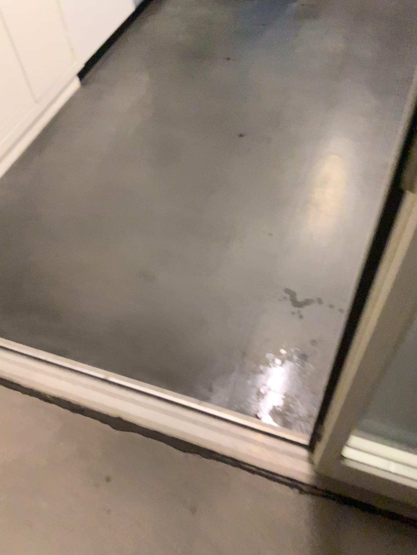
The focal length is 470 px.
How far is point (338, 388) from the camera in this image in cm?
84

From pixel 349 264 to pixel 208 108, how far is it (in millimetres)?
1023

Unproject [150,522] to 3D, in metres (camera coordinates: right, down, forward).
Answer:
(-0.13, 0.57, 1.06)

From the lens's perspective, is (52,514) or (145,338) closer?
(52,514)

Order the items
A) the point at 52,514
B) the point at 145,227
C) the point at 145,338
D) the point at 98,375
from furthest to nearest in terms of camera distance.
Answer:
the point at 145,227 → the point at 145,338 → the point at 98,375 → the point at 52,514

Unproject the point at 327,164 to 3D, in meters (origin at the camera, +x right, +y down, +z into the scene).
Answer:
(0.47, -0.41, 1.80)

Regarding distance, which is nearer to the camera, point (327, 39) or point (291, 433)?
point (291, 433)

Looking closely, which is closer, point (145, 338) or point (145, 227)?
point (145, 338)

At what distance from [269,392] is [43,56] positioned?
167 centimetres

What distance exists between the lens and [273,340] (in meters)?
1.35

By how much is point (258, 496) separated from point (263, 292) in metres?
0.60

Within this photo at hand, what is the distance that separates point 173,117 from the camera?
6.79ft

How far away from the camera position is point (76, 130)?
2.07 meters

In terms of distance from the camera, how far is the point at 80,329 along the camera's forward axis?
142 centimetres

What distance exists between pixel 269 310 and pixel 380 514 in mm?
602

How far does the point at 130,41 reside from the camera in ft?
8.36

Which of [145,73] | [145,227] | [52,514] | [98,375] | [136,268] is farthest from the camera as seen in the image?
[145,73]

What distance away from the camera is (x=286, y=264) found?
1519 millimetres

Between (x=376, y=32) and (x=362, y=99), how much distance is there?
620 mm

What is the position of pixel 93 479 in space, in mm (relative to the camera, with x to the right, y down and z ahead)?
(-276, 502, 1126)

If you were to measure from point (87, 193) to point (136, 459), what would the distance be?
1052mm

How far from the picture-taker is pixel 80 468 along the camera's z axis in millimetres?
1145

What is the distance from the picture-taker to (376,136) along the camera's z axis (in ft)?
6.17
